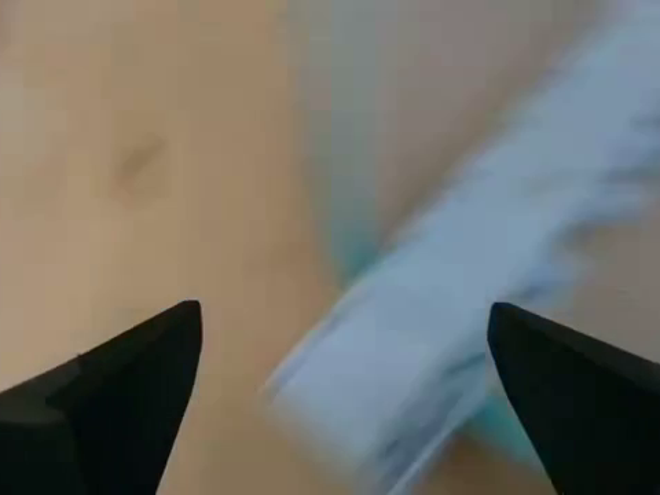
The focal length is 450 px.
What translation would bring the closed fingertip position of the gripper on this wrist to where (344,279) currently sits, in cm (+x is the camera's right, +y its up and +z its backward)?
(0.1, 0.6, -7.4)

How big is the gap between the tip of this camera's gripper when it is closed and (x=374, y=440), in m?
0.07

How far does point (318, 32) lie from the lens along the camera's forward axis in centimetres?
22.6

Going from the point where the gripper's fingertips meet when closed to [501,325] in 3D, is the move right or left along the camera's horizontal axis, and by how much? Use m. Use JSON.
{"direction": "right", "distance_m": 0.034}

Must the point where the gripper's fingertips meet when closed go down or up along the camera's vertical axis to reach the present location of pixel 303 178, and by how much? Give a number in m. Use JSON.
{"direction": "up", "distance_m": 0.050}

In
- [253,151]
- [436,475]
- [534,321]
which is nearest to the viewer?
[534,321]

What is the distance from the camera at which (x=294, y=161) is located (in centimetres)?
20.2

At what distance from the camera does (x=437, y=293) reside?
6.91 inches

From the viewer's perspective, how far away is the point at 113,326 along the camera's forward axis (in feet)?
0.59

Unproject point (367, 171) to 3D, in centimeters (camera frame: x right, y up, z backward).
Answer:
(1.6, 3.4, -19.9)

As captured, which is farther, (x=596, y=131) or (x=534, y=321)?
(x=596, y=131)

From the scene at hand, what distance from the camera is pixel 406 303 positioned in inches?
6.87

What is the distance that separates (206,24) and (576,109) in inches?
7.36

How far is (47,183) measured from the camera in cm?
20.5

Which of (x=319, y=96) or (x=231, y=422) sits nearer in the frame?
(x=231, y=422)

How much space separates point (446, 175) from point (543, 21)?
9.9 cm

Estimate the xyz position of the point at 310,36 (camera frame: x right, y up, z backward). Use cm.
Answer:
(-1.0, 10.8, -22.6)

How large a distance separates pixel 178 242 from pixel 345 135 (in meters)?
0.09

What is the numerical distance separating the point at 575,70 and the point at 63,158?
0.807 feet

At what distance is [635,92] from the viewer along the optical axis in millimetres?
205

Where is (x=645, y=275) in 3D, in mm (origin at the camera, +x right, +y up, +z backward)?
(123, -11, -179)

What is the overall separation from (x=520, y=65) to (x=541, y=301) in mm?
114

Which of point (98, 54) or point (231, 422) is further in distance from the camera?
point (98, 54)

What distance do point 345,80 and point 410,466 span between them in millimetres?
170

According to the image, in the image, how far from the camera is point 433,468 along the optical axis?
0.16 m

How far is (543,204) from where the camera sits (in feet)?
0.62

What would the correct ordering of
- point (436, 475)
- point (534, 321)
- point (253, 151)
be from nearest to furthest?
point (534, 321) < point (436, 475) < point (253, 151)
